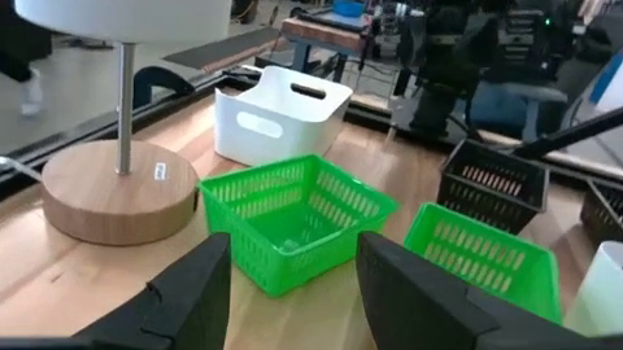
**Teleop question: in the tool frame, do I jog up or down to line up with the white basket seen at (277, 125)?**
down

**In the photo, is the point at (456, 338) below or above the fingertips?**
Below.

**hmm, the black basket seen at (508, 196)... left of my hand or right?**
right

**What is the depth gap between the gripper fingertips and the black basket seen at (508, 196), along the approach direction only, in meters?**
0.33

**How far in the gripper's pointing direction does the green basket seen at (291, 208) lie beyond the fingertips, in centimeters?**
32

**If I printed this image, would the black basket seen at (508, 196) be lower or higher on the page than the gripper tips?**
Higher.

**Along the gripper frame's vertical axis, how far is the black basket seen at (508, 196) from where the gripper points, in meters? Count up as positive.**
-0.12

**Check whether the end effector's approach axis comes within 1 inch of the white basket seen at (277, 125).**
No.

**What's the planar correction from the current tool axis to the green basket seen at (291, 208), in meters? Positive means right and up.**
[0.02, -0.13]

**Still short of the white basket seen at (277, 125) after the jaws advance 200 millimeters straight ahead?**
Yes.

